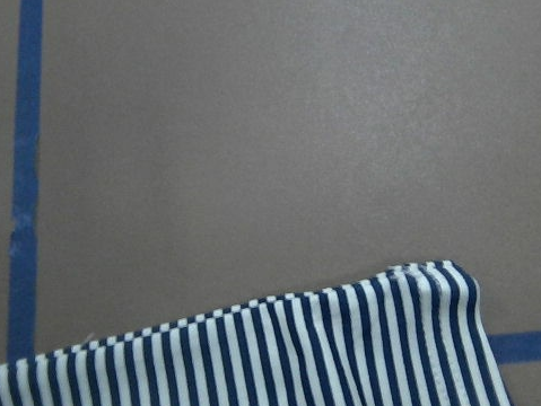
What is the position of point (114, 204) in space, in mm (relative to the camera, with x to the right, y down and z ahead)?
(-59, 1, 196)

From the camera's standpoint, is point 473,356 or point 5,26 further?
point 5,26

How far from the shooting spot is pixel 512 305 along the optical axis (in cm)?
18.4

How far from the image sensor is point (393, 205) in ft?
0.642

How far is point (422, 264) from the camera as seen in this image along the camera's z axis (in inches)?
7.40

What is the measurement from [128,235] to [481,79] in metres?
0.152

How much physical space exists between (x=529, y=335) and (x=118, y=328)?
0.142 meters

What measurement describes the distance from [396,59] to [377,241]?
0.078m

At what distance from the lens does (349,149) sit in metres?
0.203

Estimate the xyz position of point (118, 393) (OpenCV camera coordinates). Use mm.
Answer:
(-51, 64, 174)

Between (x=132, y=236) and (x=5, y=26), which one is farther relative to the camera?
(x=5, y=26)

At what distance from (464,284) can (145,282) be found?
11.1 cm

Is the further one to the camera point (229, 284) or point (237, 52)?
point (237, 52)

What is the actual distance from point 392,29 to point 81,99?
131 mm

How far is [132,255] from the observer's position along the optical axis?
0.190 m

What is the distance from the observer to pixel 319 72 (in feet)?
0.698

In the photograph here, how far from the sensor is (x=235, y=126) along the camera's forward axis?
20.6cm

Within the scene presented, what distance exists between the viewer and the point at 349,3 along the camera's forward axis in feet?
0.730

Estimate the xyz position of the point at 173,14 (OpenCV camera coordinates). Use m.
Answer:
(-0.041, -0.081, 0.222)

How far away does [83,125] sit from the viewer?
20.6 cm

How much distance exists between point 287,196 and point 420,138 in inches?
2.24
